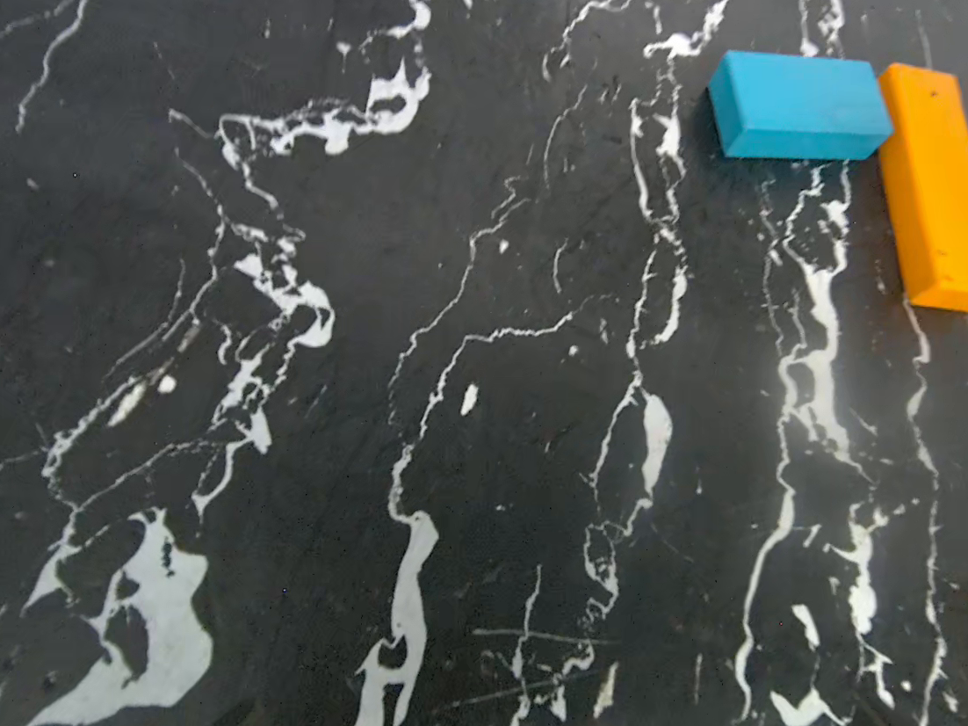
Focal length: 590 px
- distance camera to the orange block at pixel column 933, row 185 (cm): 20.6
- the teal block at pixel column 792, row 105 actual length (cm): 6.4
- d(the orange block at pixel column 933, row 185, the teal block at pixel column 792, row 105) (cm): 5.7
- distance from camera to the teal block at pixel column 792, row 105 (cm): 20.1
